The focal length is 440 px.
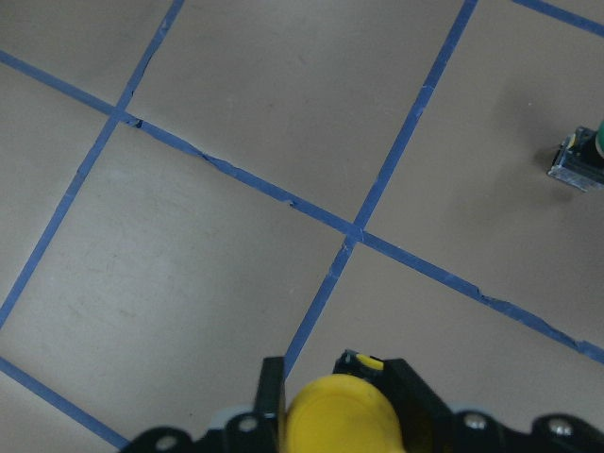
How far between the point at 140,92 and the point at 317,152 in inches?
6.79

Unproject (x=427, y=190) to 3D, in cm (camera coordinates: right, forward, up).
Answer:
(9.7, 35.4, 2.7)

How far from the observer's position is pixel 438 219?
0.350 m

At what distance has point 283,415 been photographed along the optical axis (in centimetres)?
13.7

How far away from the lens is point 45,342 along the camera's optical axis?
0.375m

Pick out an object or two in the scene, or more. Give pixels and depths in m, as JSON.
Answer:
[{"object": "cap", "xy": [340, 419], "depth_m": 0.140}]

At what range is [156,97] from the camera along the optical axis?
1.286 ft

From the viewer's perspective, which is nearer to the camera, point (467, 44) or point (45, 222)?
point (467, 44)

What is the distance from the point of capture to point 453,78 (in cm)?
36.2

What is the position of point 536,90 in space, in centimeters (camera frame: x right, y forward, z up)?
(18.6, 35.3, 10.8)

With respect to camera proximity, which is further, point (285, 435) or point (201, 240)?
point (201, 240)

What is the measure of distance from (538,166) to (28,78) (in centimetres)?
46.0

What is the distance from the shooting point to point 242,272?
363 mm

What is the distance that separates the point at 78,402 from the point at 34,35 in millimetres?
341

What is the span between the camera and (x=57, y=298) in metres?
0.378

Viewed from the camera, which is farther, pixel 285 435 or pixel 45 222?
pixel 45 222

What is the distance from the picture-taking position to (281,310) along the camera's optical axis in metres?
0.355

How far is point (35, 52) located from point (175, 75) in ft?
0.472
